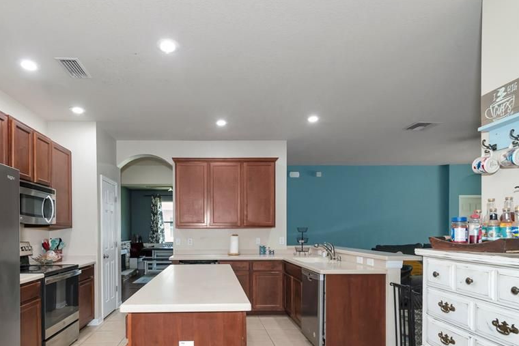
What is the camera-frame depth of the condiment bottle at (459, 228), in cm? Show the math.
Edge pixels: (459, 216), (459, 243)
Actual size parallel to the image plane ≈ 14.0 cm
Apparent size = 243 − 216 = 27 px
Focal length ≈ 320 px
Depth = focal length × actual size ÷ apparent size = 320 × 14.0 ÷ 27 = 165.9 cm
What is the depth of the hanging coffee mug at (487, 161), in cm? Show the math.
Edge pixels: (471, 164), (499, 164)
Actual size parallel to the image plane ≈ 15.3 cm
Apparent size = 499 − 471 = 28 px
Depth = focal length × actual size ÷ apparent size = 320 × 15.3 ÷ 28 = 174.9 cm
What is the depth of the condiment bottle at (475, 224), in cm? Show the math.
Edge pixels: (475, 210), (474, 243)
Actual size parallel to the image plane ≈ 17.2 cm
Apparent size = √((475 − 474)² + (243 − 210)²) = 33 px
Depth = focal length × actual size ÷ apparent size = 320 × 17.2 ÷ 33 = 166.8 cm
